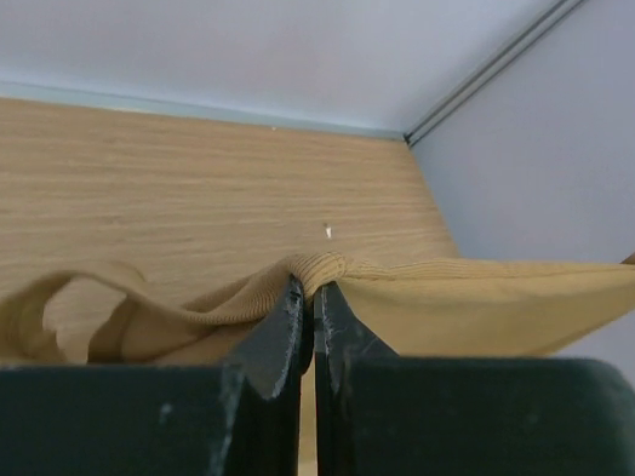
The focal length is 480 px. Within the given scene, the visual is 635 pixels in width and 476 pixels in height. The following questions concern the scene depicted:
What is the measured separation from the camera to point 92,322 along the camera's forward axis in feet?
1.57

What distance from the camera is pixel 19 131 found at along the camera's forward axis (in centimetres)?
52.6

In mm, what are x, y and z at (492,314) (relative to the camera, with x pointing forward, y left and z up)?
(245, -91, -39)

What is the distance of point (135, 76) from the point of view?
617mm

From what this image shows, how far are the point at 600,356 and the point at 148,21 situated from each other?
82.4 centimetres

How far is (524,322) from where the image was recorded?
267 millimetres

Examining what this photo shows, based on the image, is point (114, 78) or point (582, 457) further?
point (114, 78)

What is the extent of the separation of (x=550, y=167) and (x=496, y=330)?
0.66 metres

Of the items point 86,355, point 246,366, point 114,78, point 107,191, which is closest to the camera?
point 246,366

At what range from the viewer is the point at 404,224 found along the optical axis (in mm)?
844

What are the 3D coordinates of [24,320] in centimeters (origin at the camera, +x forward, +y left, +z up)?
(44.7, 27.4, -7.7)

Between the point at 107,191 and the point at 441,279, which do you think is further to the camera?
the point at 107,191

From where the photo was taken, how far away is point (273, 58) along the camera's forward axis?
67.3 centimetres

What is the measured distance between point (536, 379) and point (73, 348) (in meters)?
0.50

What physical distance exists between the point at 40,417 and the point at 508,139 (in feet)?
3.06

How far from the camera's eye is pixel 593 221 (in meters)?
0.76

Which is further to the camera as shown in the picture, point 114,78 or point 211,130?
point 211,130

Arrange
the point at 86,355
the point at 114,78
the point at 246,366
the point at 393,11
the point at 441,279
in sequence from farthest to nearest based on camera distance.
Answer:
1. the point at 393,11
2. the point at 114,78
3. the point at 86,355
4. the point at 441,279
5. the point at 246,366

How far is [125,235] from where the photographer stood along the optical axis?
0.54m

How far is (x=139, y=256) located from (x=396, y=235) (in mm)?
438

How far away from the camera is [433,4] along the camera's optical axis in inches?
26.83

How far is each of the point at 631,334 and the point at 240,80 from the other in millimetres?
712

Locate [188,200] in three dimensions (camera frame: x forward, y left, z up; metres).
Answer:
(0.610, 0.165, 0.048)
